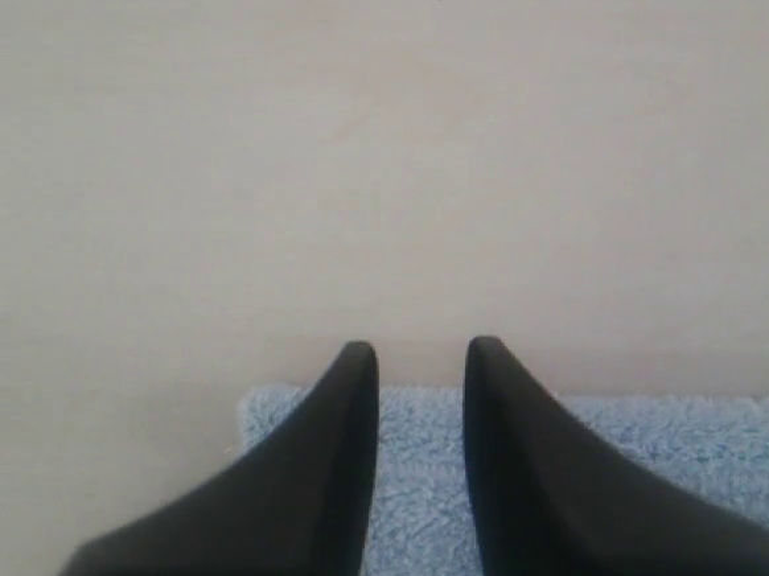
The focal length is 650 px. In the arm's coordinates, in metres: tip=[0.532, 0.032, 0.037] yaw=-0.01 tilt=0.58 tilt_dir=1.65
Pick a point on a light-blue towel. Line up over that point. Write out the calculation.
Light-blue towel: pixel (764, 457)
Spot straight below the gripper: (437, 408)
Error right in the image ~ 0.081 m
Error up in the image ~ -0.011 m
Image right, in the arm's axes = (cos(yaw), sin(yaw)) = (cos(-0.01), sin(-0.01)) = (1.000, -0.010)
Image up, in the arm's axes = (-sin(yaw), cos(yaw)) = (0.010, 1.000)
Move = error right * image right + error up * image up = 0.081 * (1.000, -0.010) + (-0.011) * (0.010, 1.000) = (0.081, -0.012) m
New position = tip + move = (0.532, 0.032) + (0.081, -0.012) = (0.613, 0.020) m
Distance to move = sqrt(0.081**2 + (-0.012)**2) = 0.082 m
Lined up to begin with (within 0.02 m)? 0.082 >= 0.02, so no
